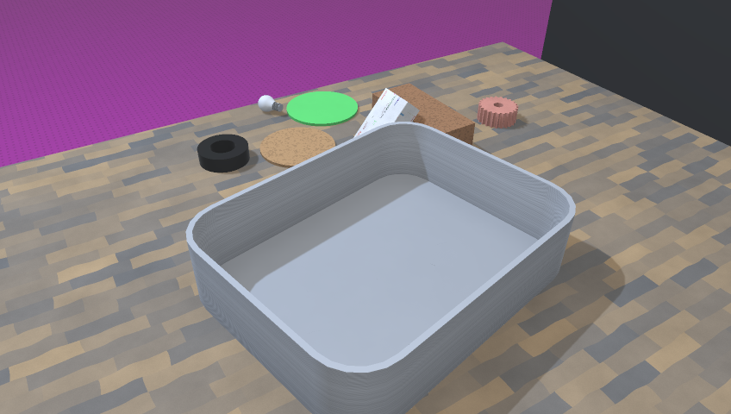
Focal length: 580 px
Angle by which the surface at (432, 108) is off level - 0 deg
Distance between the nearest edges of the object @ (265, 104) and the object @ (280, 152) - 1.8 inches
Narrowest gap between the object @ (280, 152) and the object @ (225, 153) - 0.6 inches
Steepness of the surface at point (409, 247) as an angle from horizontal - 0 deg
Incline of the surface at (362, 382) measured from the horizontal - 90 deg
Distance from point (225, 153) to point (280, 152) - 2.8 inches
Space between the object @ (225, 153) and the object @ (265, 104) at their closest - 3.8 inches
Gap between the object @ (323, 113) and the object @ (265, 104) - 0.3 inches
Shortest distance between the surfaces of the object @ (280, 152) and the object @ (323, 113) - 0.5 inches
